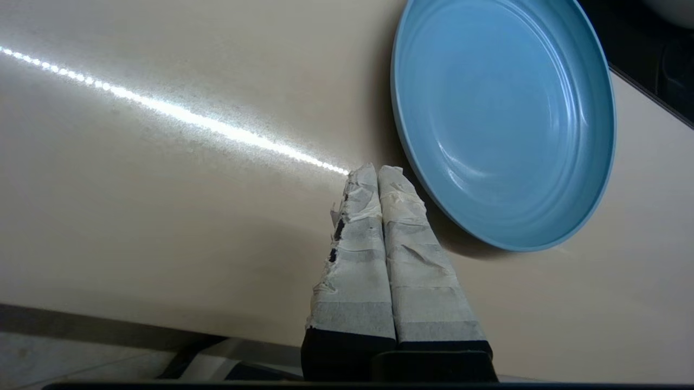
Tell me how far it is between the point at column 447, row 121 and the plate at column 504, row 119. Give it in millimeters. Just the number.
51
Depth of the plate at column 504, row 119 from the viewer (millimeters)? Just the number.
244
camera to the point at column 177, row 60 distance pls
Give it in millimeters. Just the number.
165
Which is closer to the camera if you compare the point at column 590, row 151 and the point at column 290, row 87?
point at column 290, row 87
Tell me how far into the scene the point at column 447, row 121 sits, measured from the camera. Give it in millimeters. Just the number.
222
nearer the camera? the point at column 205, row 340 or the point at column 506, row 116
point at column 205, row 340
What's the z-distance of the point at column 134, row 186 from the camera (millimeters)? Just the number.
156
